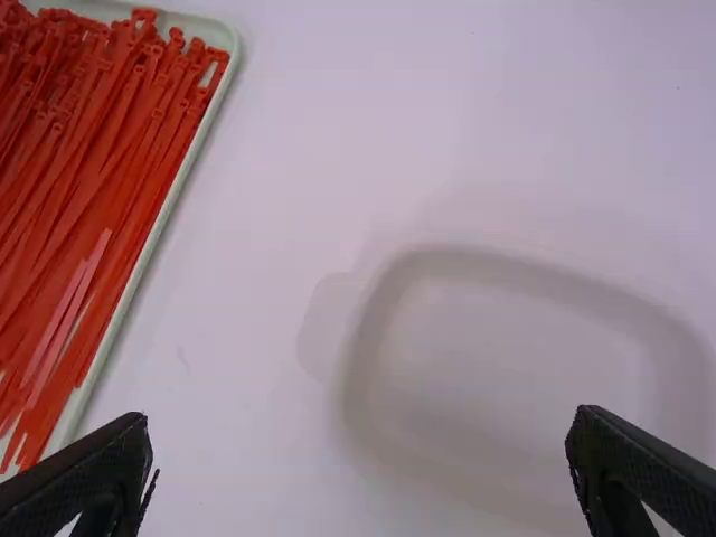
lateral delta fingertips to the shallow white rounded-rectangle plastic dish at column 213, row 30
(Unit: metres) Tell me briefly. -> My estimate is 0.120 metres left.
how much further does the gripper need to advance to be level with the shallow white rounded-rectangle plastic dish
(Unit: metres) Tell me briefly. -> I'd say 0.329 metres.
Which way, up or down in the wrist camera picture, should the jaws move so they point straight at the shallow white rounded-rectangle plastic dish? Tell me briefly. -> Should be up.
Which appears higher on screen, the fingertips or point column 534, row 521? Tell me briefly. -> The fingertips are higher in the image.
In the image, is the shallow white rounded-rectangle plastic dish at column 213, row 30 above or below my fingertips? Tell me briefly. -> The shallow white rounded-rectangle plastic dish at column 213, row 30 appears above the fingertips in the image.
